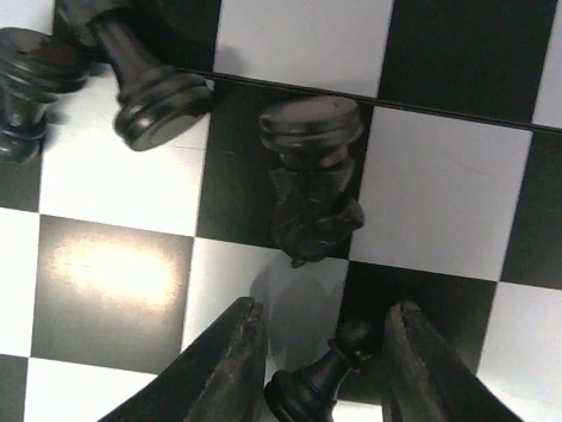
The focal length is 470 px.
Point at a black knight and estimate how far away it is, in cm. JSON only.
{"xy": [313, 181], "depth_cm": 8.1}
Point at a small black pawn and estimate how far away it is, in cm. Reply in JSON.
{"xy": [313, 390], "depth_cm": 9.0}
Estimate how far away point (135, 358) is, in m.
0.098
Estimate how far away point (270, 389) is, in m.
0.091
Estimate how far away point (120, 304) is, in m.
0.096
